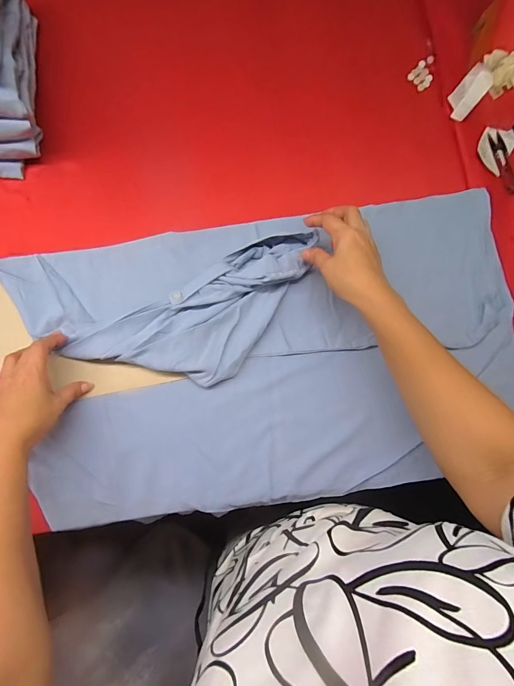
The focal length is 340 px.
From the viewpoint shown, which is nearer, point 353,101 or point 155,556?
point 353,101

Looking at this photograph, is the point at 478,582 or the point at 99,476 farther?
the point at 99,476

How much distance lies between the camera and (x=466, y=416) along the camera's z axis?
323 mm

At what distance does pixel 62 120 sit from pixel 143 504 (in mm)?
572

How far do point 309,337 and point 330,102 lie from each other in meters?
0.438

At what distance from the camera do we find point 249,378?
1.439 ft

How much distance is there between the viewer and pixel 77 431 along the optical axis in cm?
40.9

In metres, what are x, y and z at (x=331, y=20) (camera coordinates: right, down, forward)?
(0.130, -0.571, 0.669)

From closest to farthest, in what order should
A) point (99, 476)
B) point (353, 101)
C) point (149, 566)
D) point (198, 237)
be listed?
1. point (99, 476)
2. point (198, 237)
3. point (353, 101)
4. point (149, 566)

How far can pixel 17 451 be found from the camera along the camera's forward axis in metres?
0.315

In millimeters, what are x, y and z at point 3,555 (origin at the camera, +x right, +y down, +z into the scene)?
(-220, 185, 263)

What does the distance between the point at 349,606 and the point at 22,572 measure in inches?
10.87

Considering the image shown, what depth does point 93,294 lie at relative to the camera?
17.75 inches

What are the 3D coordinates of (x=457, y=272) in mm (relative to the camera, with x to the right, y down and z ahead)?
(280, -94, 499)

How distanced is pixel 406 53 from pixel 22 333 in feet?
2.465

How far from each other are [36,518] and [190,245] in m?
0.398

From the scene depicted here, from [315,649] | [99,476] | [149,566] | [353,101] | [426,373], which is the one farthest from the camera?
[149,566]

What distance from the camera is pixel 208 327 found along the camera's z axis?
1.422 ft

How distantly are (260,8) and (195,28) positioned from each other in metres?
0.130

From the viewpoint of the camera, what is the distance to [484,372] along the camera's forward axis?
0.466m

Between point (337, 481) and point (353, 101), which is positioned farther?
point (353, 101)

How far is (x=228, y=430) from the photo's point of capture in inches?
16.63

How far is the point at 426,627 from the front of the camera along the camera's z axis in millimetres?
172
